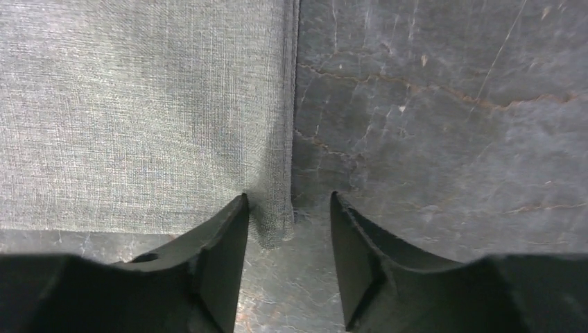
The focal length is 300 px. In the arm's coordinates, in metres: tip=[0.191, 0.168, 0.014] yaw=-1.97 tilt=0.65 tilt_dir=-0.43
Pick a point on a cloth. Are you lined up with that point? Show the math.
Cloth: pixel (148, 83)
Spot straight below the gripper: (289, 197)
Error right in the image ≈ -0.066 m
Error up in the image ≈ 0.057 m
Image right, in the arm's axes = (cos(yaw), sin(yaw)) = (cos(-1.97), sin(-1.97)) = (-0.389, -0.921)
Image up, in the arm's axes = (-sin(yaw), cos(yaw)) = (0.921, -0.389)
Move = error right × image right + error up × image up = -0.066 × (-0.389, -0.921) + 0.057 × (0.921, -0.389) = (0.078, 0.039) m
Goal = tip + move = (0.191, 0.168) + (0.078, 0.039) = (0.269, 0.207) m
Length of the move = √(0.078² + 0.039²) = 0.087 m
Lined up (within 0.02 m)? 0.087 ≥ 0.02, so no
